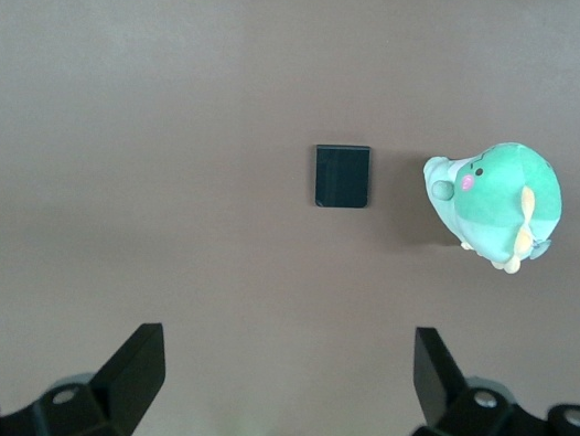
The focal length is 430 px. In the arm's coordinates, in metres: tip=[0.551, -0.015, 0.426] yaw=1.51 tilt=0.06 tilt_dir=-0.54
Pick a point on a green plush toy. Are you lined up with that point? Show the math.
Green plush toy: pixel (496, 199)
Going straight down, the gripper lands at: (319, 172)
Offset right in the image ≈ 0.176 m
Offset up in the image ≈ -0.002 m
Image right, in the arm's axes = (cos(yaw), sin(yaw)) = (cos(1.51), sin(1.51)) = (0.061, 0.998)
Image up, in the arm's axes = (-sin(yaw), cos(yaw)) = (-0.998, 0.061)
Move = offset right * image right + offset up * image up = 0.176 * (0.061, 0.998) + (-0.002) * (-0.998, 0.061) = (0.013, 0.176) m
Target = tip + move = (0.551, -0.015) + (0.013, 0.176) = (0.564, 0.161) m
Length of the move = sqrt(0.013^2 + 0.176^2) = 0.176 m
Lined up (within 0.02 m)? 0.176 >= 0.02, so no
